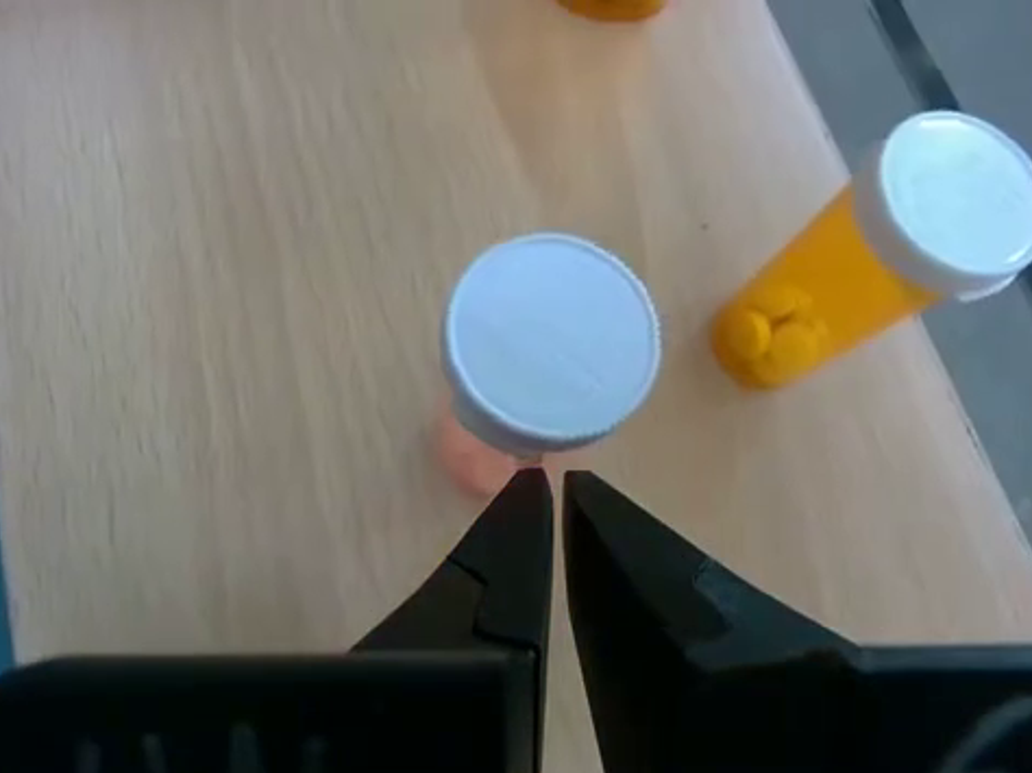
From the viewpoint of someone facing the lens, which side is the pink-bodied bottle near 549,360 on when compared to the orange-yellow bottle near 900,227, left or right?
A. left B. right
Answer:
B
From the camera's view, which side of the pink-bodied bottle near 549,360 should I push, right or left, to slide it away from the orange-yellow bottle near 900,227?
A. left B. right
Answer:
B
